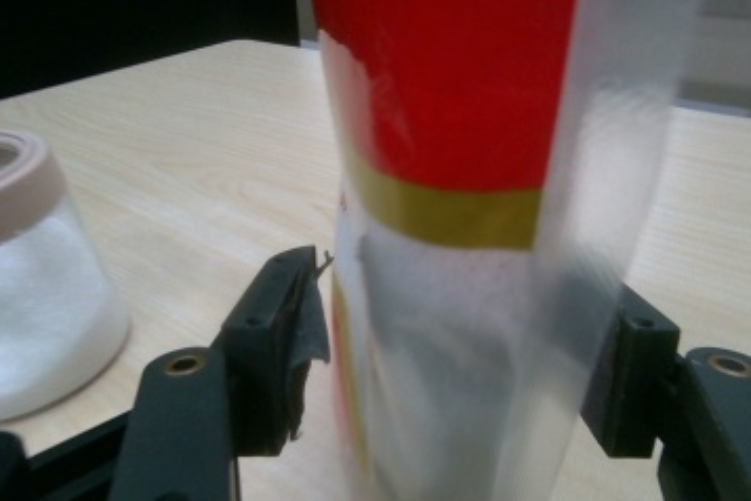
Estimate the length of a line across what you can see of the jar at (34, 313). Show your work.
Real size ≈ 10.9 cm
Edge pixels: (34, 135), (34, 411)
Apparent size = 411 - 135 = 276 px
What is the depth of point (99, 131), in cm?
42.2
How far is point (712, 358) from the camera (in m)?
0.07
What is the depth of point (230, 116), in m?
0.44
